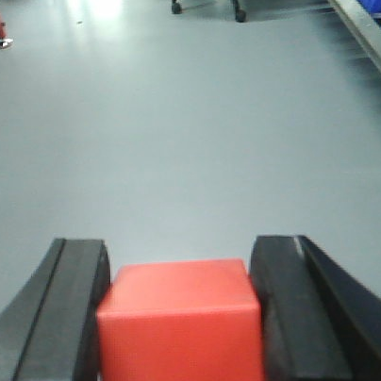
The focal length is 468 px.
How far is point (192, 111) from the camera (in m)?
1.84
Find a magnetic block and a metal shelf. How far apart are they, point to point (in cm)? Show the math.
Magnetic block: at (181, 327), depth ≈ 10.0 cm
Metal shelf: at (372, 43), depth ≈ 150.9 cm
Difference in the image plane ≈ 72.5 cm
Depth difference = 150.9 − 10.0 = 140.9 cm
Distance = √(difference in the image plane² + depth difference²) = √(72.5² + 140.9²) = 158.5 cm
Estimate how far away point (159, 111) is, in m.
1.86
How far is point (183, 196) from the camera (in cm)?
149.7
